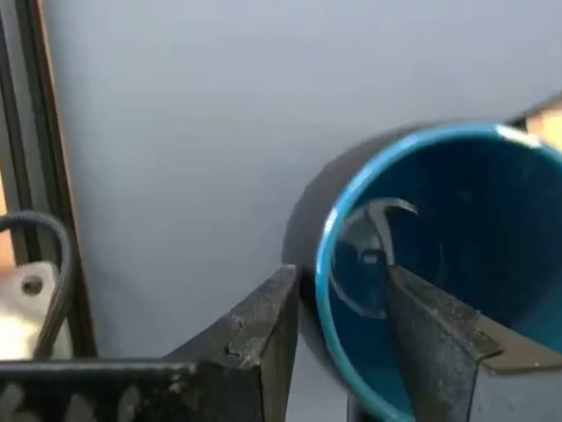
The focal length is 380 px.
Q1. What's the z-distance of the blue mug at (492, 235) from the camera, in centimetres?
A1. Approximately 14.5 centimetres.

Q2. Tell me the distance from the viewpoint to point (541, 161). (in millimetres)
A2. Approximately 99 millimetres.

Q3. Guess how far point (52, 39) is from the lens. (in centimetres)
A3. Approximately 21.0 centimetres.

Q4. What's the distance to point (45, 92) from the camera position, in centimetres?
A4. Approximately 20.1 centimetres.

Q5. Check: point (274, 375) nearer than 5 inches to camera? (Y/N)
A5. Y.

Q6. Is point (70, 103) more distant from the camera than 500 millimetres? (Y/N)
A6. N.

